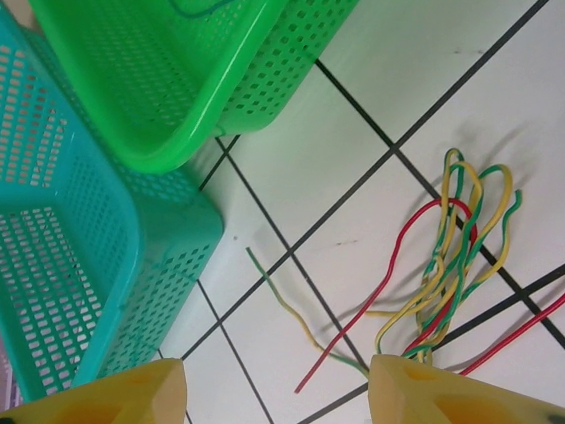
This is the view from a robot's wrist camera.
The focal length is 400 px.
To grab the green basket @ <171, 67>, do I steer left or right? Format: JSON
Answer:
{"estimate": "left"}
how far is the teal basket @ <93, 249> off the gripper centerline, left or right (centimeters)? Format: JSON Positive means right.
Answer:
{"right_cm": -21.2}
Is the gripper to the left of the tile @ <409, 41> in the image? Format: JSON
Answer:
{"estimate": true}
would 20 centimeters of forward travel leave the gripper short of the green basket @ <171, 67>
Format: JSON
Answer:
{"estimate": true}
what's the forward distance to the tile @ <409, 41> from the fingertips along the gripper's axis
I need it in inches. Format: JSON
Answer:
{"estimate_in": 6.9}
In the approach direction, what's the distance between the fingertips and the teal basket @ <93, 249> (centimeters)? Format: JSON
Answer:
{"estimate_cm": 34.4}
